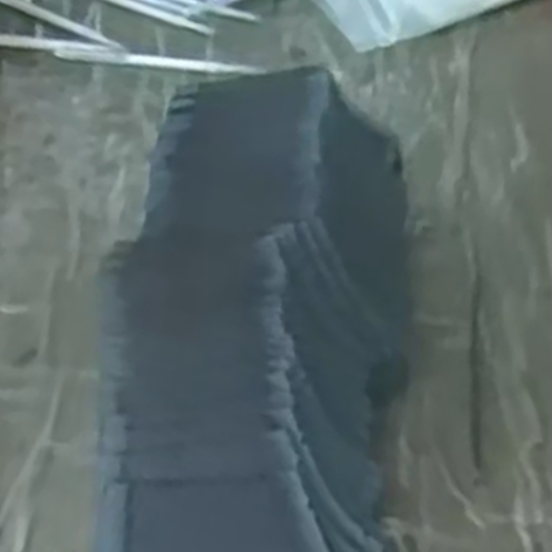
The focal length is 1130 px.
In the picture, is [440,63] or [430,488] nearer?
[430,488]

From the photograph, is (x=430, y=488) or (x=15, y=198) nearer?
(x=430, y=488)

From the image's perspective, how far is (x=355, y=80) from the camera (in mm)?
593

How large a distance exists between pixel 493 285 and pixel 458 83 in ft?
0.43

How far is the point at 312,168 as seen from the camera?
0.47 metres

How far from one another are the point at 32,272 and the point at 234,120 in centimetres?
12.0

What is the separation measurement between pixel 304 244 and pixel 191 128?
0.09 meters

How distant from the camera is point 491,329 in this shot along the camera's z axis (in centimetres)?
49.0

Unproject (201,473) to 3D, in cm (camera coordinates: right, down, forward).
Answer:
(-2.9, 7.6, 42.9)

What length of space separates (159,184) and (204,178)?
2.2 centimetres

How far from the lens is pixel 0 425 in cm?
48.3

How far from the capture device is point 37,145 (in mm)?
581

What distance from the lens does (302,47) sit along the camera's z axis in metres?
0.61

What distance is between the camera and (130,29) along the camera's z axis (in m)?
0.63

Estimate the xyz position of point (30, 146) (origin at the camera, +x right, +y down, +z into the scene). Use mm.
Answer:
(-125, -65, 579)

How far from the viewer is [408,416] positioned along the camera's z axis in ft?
1.53

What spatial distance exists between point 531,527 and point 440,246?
0.14 m

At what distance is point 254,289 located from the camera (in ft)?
1.46

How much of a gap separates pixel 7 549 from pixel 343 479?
137 mm

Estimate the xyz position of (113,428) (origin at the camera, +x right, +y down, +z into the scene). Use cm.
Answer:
(-6.4, 6.0, 44.1)
